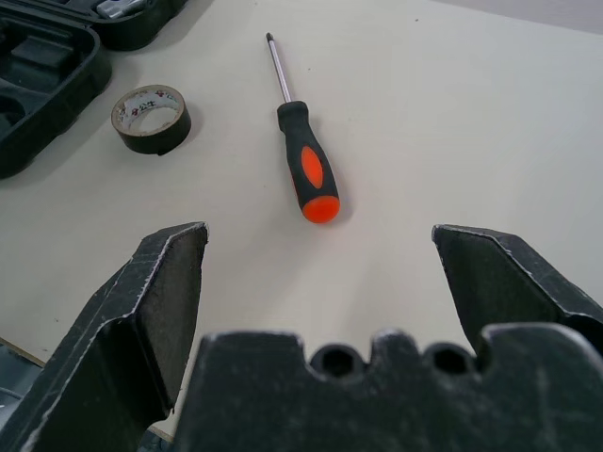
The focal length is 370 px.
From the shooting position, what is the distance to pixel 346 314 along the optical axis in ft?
0.651

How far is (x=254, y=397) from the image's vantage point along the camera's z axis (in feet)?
0.146

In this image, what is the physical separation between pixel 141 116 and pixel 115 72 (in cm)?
6.1

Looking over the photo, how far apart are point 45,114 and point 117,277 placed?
245 millimetres

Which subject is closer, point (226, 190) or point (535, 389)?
point (535, 389)

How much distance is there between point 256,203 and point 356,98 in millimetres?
112

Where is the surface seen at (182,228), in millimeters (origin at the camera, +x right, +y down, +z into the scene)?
(-27, 1, 88)

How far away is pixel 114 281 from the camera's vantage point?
65 millimetres

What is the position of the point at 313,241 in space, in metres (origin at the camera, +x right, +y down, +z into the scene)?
(0.010, 0.010, 0.223)

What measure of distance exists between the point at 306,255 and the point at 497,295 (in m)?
0.149

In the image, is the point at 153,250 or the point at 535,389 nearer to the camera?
the point at 535,389

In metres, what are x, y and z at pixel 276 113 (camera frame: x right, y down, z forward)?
(-0.015, -0.081, 0.273)

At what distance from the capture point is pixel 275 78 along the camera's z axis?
11.44 inches

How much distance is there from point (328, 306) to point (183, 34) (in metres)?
0.267

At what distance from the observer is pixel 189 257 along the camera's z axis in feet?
0.287

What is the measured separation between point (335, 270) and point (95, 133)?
20.1 centimetres

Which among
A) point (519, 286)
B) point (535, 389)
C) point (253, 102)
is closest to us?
point (535, 389)

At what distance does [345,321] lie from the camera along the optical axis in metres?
0.197

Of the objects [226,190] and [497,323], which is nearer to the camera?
[497,323]

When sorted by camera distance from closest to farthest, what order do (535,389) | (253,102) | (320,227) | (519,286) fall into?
(535,389)
(519,286)
(320,227)
(253,102)

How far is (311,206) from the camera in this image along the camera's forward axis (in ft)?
0.729

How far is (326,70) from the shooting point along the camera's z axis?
291mm

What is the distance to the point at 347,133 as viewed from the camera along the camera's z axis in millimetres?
260
